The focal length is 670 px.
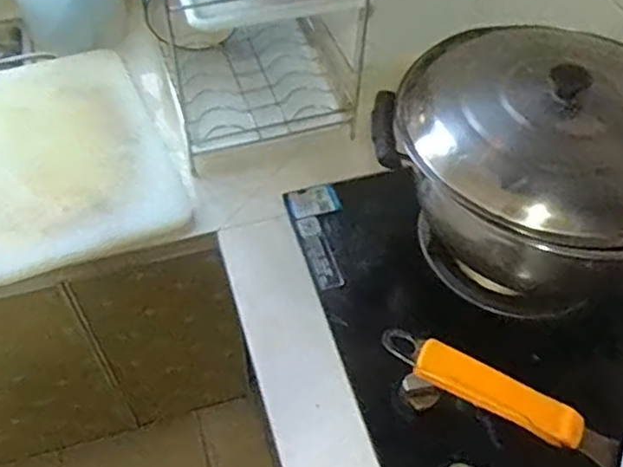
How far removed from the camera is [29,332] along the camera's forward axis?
0.99 metres

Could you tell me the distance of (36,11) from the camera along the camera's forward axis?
1.02m

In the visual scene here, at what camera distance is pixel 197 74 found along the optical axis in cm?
96.4

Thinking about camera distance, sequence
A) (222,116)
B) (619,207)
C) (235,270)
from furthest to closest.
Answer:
(222,116) → (235,270) → (619,207)

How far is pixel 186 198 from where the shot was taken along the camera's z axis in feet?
2.83

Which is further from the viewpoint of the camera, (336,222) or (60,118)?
(60,118)

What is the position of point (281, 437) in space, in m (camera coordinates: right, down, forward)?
(-0.032, 0.208, 0.693)

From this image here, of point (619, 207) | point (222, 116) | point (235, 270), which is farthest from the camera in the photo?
point (222, 116)

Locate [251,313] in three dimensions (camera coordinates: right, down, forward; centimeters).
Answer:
(-7.0, 9.2, 78.3)

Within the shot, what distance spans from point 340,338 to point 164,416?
587 millimetres

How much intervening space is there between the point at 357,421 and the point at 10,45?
2.861ft

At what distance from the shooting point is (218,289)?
3.388 ft

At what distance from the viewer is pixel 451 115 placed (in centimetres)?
69.6

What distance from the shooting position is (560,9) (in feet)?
2.96

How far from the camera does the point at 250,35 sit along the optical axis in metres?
1.01

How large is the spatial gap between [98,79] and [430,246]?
1.818 feet

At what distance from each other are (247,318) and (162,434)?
0.75 m

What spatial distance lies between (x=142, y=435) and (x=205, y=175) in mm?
744

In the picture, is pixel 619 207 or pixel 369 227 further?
pixel 369 227

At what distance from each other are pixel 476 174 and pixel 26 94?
25.83 inches

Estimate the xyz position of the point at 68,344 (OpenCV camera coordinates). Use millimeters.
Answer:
(-381, 173, 1048)

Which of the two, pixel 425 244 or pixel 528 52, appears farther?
pixel 425 244

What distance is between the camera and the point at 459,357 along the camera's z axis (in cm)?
53.7
